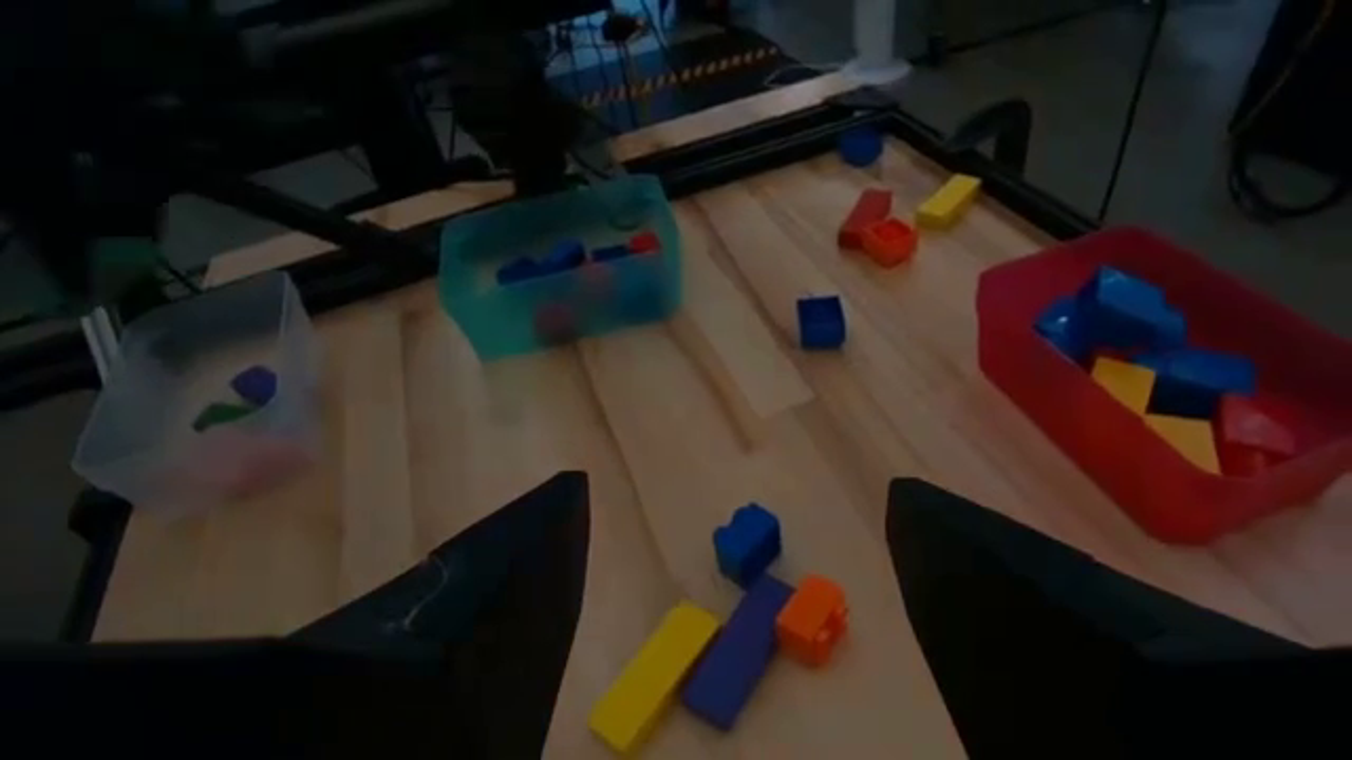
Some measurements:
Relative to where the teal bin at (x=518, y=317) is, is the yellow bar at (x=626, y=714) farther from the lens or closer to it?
closer
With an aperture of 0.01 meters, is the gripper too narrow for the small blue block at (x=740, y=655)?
yes
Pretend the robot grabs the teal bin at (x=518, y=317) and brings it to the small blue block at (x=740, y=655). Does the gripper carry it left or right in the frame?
right
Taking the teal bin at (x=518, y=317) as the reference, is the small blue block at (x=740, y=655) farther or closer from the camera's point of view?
closer
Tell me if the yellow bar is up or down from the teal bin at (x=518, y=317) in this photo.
down
